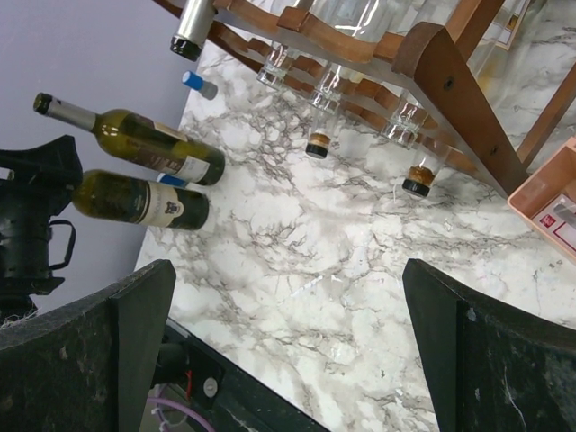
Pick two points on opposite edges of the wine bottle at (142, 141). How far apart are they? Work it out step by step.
Actual size ≈ 28.8 cm
Edge pixels: (34, 103), (223, 169)
Size in the image = sqrt((223 - 34)^2 + (169 - 103)^2) = 200 px
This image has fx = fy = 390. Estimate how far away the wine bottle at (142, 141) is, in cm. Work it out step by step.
Depth = focal length * actual size / size in the image = 390 * 28.8 / 200 = 56.2 cm
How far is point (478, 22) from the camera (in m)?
0.208
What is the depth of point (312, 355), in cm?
50.8
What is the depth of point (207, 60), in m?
0.810
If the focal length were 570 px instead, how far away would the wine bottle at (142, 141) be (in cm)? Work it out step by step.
Depth = focal length * actual size / size in the image = 570 * 28.8 / 200 = 82.1 cm
